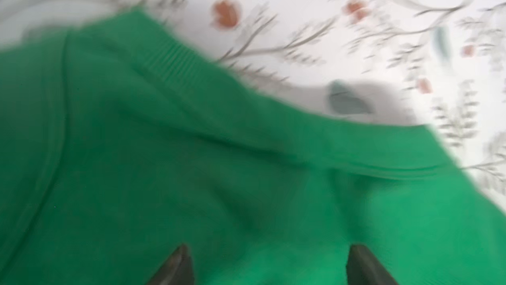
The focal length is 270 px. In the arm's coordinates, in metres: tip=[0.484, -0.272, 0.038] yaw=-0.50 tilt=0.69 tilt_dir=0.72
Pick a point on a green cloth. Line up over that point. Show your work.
Green cloth: pixel (133, 156)
Where the gripper would land: (258, 241)
Offset right in the image ≈ -0.054 m
Offset up in the image ≈ 0.036 m
Image right, in the arm's axes = (cos(yaw), sin(yaw)) = (cos(-0.50), sin(-0.50)) = (0.878, -0.479)
Image up, in the arm's axes = (-sin(yaw), cos(yaw)) = (0.479, 0.878)
Move = offset right × image right + offset up × image up = -0.054 × (0.878, -0.479) + 0.036 × (0.479, 0.878) = (-0.030, 0.057) m
Goal = tip + move = (0.484, -0.272) + (-0.030, 0.057) = (0.454, -0.215) m
Length of the move = √((-0.030)² + 0.057²) = 0.064 m
Lined up before the move (within 0.02 m)? 0.064 ≥ 0.02, so no
